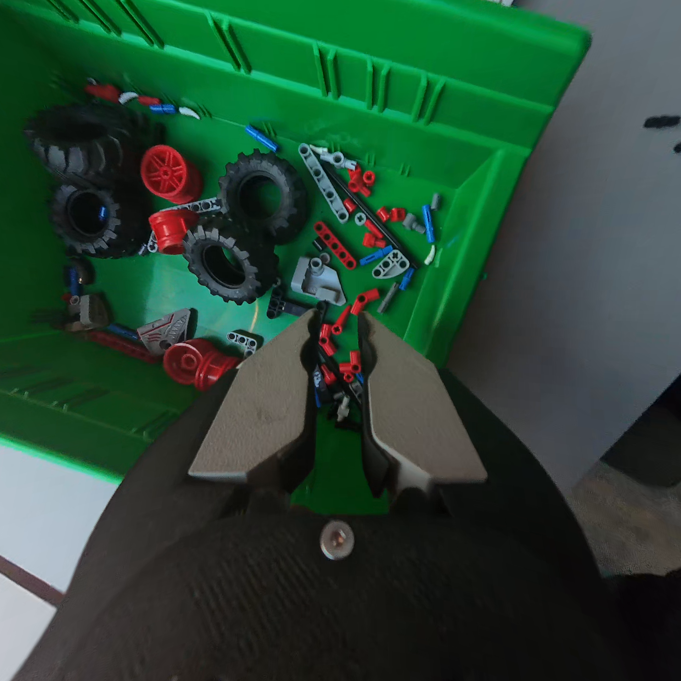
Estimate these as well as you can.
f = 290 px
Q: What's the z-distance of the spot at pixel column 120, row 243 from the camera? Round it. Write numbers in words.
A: Nineteen centimetres
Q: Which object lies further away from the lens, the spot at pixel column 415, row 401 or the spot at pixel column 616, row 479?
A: The spot at pixel column 616, row 479
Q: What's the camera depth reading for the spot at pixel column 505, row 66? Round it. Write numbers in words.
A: Ten centimetres
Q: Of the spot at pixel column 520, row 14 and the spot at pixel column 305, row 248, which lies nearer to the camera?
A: The spot at pixel column 520, row 14
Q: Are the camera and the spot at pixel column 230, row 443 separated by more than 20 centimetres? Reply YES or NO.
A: NO
